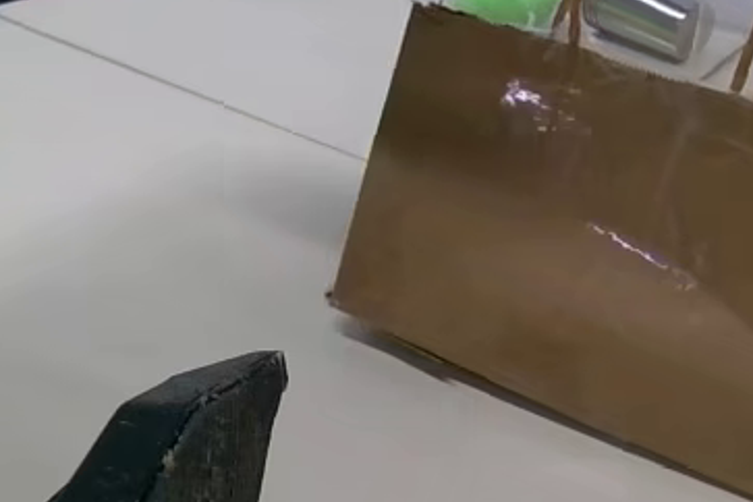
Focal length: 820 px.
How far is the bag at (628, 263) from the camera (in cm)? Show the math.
True size ~ 12.1 cm
Edge pixels: (571, 421), (694, 84)
Size in the image = sqrt((694 - 571)**2 + (421 - 84)**2) = 359 px
Distance from the camera = focal length * true size / size in the image = 820 * 12.1 / 359 = 27.6 cm
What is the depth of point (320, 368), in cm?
31.5
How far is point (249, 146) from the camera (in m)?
0.456
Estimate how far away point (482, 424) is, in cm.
29.3
